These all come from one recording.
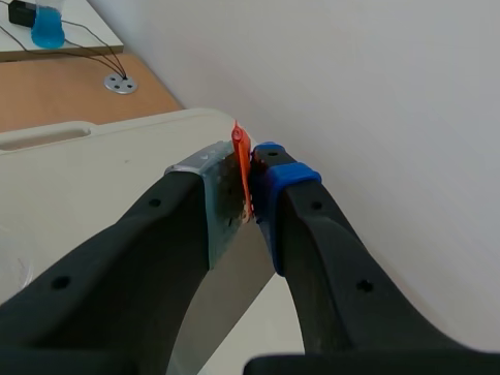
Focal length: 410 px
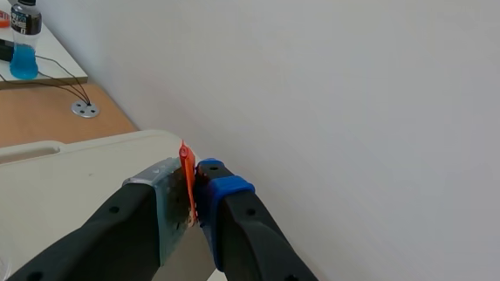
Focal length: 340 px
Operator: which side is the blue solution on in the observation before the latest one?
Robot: Left
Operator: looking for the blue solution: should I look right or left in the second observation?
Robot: Left
